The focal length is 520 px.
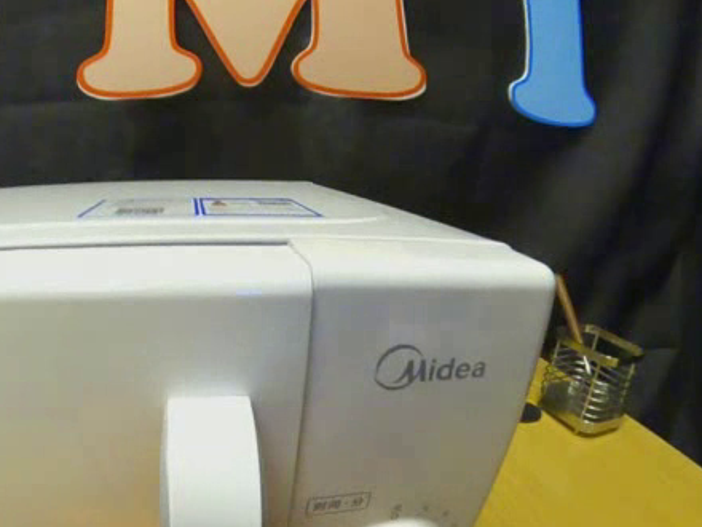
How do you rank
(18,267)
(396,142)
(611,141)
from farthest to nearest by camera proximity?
(611,141), (396,142), (18,267)

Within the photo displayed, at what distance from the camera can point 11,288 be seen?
0.092 m

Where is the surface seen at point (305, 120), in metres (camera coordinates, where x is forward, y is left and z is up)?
(0.500, 0.039, 0.165)

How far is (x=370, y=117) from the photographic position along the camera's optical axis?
518 millimetres

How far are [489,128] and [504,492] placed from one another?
0.429 meters

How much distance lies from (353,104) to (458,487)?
449mm

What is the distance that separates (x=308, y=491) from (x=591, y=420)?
458 mm

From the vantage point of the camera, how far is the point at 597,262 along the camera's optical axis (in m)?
0.667

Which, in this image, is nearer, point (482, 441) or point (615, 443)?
point (482, 441)

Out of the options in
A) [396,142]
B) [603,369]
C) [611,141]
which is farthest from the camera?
[611,141]

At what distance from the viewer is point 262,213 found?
175 millimetres

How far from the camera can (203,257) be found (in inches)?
4.41

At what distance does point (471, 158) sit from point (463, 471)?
48.0 centimetres

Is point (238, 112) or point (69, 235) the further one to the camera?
point (238, 112)

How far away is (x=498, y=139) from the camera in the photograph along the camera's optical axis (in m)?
0.573

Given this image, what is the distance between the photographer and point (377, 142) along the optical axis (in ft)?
1.732

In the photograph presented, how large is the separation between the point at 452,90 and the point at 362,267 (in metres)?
0.486

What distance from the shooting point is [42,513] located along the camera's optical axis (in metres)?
0.104

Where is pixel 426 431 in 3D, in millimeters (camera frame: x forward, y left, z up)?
(136, -23, -52)

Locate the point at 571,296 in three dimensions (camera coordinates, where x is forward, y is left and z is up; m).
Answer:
(0.667, -0.313, -0.040)

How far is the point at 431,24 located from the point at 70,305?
1.776 ft

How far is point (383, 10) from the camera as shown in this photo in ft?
1.604

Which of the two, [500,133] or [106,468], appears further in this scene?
[500,133]
